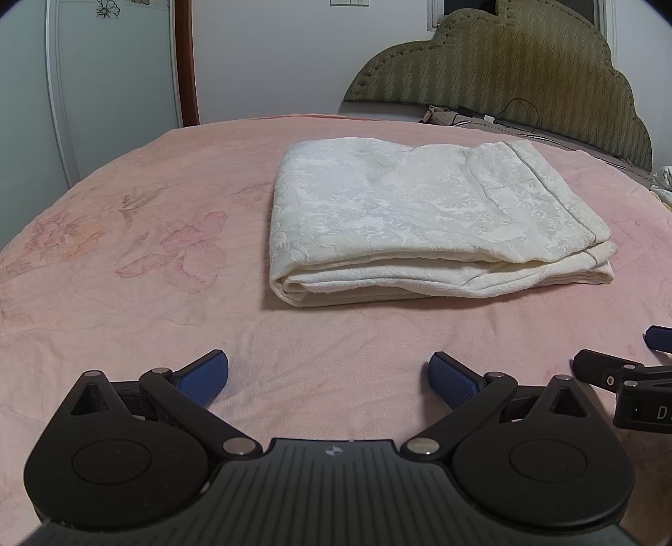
pink bedspread position in the image ... (125, 294)
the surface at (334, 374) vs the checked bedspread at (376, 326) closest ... no checked bedspread in this image
depth to the surface at (77, 300) ... 186 millimeters
the surface at (195, 480) depth estimate ... 50 millimeters
